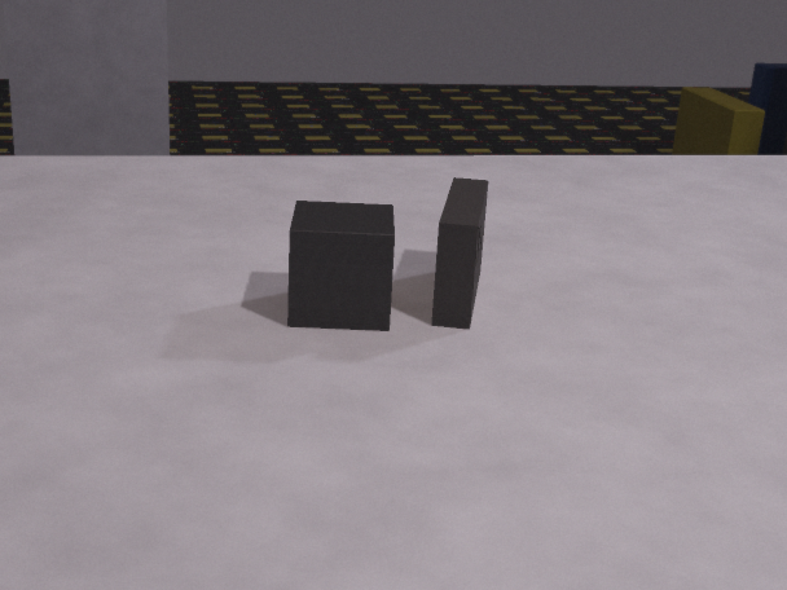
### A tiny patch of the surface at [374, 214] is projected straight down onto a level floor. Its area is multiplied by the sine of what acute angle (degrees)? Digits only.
90

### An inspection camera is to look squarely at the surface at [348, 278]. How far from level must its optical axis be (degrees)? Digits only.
0

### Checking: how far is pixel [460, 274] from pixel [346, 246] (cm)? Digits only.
6.6

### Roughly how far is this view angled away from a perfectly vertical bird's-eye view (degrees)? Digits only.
69

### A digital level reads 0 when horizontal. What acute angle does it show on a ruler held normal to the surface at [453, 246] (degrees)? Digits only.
0

